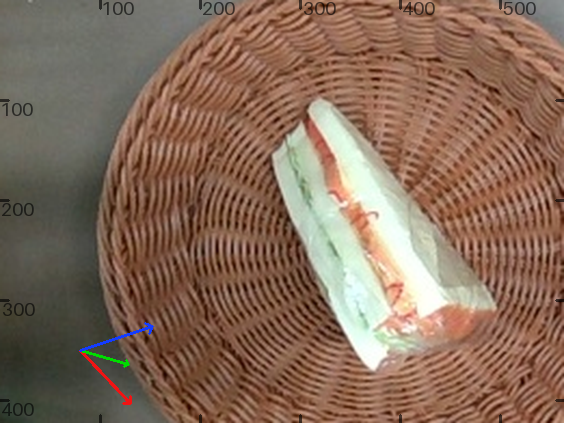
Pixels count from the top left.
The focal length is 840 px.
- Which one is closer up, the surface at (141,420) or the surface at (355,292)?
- The surface at (355,292) is closest.
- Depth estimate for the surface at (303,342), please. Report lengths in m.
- Roughly 0.497 m from the viewpoint.
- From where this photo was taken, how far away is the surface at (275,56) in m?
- Around 0.459 m.
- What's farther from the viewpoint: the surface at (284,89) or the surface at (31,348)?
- The surface at (31,348), it's more distant.
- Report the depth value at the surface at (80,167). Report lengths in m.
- About 0.523 m from the camera.
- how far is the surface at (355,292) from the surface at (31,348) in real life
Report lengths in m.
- Roughly 0.260 m in a straight line.
